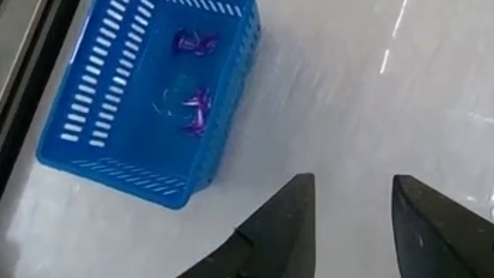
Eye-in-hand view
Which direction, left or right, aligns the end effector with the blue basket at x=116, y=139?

Relative to my fingers, the blue basket is on my left.

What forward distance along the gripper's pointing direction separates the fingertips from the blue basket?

Counting only the direction the gripper points, the blue basket is ahead of the jaw tips by 8.5 inches.

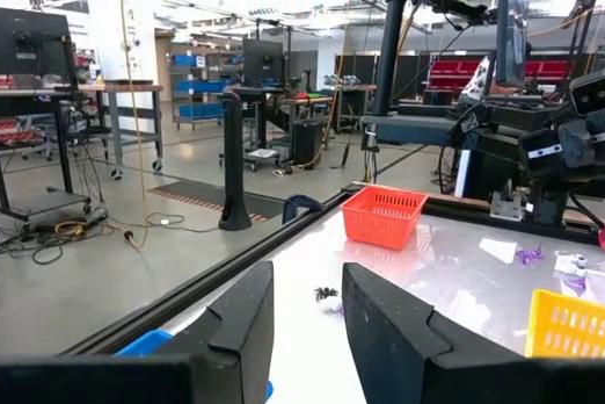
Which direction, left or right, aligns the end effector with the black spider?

Relative to my fingers, the black spider is on my right.

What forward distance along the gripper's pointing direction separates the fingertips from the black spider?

Counting only the direction the gripper points, the black spider is ahead of the jaw tips by 11.5 inches.

